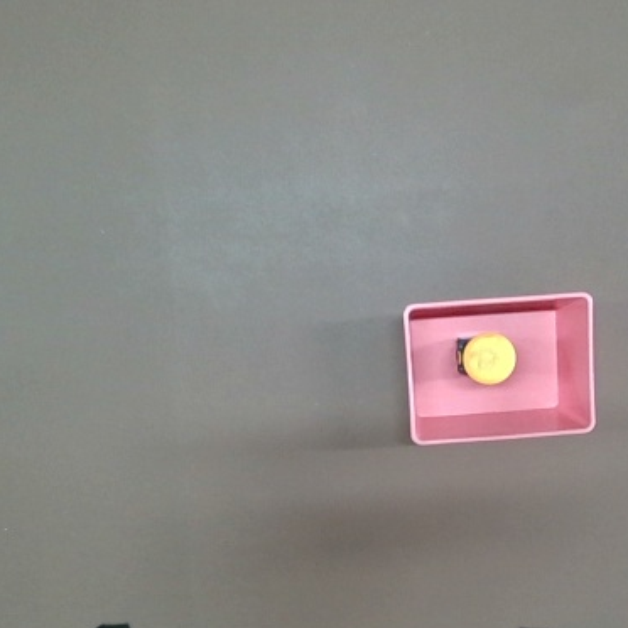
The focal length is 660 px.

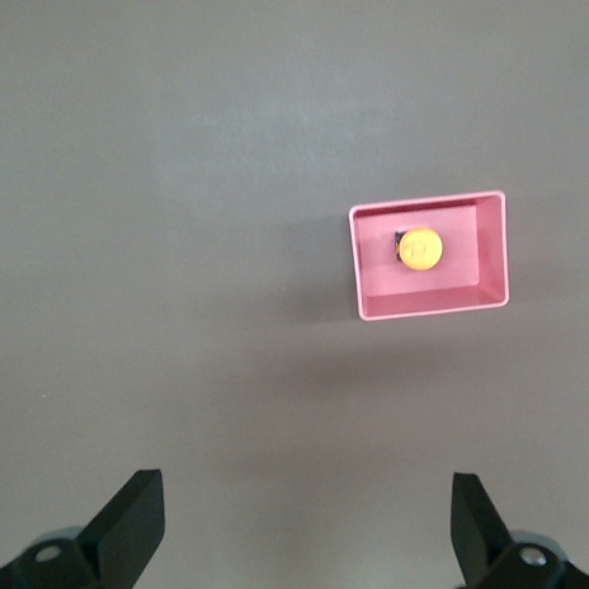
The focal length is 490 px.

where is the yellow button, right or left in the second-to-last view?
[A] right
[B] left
[A]
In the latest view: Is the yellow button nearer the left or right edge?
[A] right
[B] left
[A]
